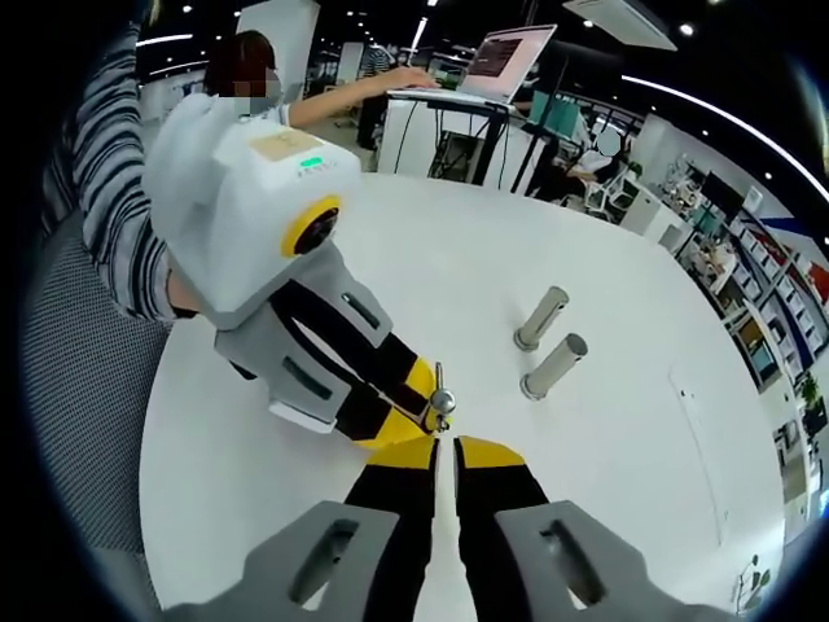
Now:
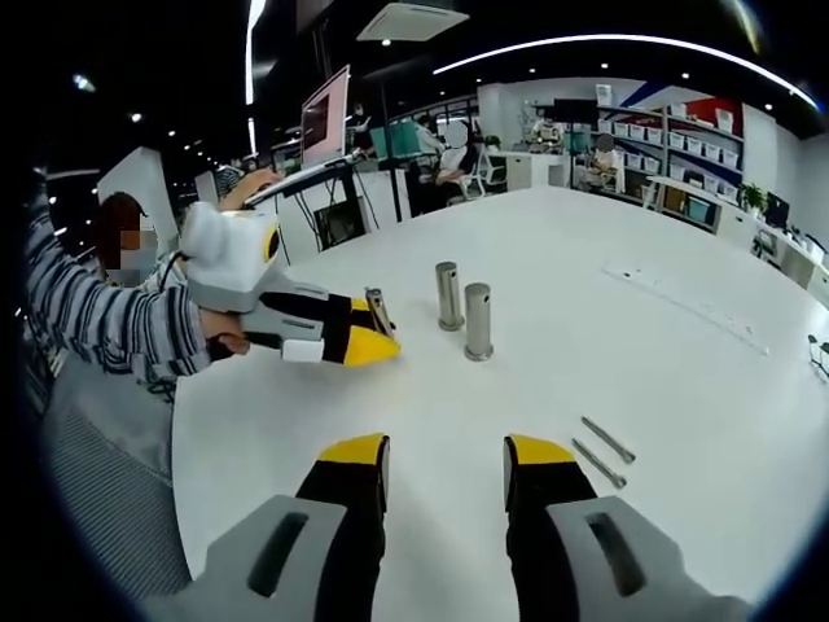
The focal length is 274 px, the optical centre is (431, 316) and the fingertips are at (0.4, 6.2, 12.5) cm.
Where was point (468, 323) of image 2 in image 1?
[544, 361]
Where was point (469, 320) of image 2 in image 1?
[547, 359]
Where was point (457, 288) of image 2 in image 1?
[554, 318]
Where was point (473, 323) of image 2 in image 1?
[548, 365]
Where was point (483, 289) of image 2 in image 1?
[581, 348]
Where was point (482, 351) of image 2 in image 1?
[536, 392]
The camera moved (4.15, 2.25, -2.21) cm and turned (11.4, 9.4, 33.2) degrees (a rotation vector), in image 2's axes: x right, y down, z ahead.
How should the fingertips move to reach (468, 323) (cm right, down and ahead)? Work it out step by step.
Same point in image 1: (544, 361)
Lens distortion: too large to triangulate
Estimated depth ≈ 21.8 cm
Right of the camera = (x - centre x) * depth / focal length = (468 - 431) * 21.8 / 274 = 2.9 cm
Down from the camera = (y - centre y) * depth / focal length = (323 - 316) * 21.8 / 274 = 0.6 cm
From the fingertips = (right, down, depth) - fingertips = (2.9, 0.6, 21.8) - (0.4, 6.2, 12.5) = (2.5, -5.6, 9.3) cm
Would the fingertips close on that exact spot? no
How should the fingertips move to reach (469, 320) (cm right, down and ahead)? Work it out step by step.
Same point in image 1: (547, 359)
Lens distortion: too large to triangulate
Estimated depth ≈ 21.4 cm
Right of the camera = (x - centre x) * depth / focal length = (469 - 431) * 21.4 / 274 = 3.0 cm
Down from the camera = (y - centre y) * depth / focal length = (320 - 316) * 21.4 / 274 = 0.3 cm
From the fingertips = (right, down, depth) - fingertips = (3.0, 0.3, 21.4) - (0.4, 6.2, 12.5) = (2.6, -5.9, 8.9) cm
Would the fingertips close on that exact spot? no
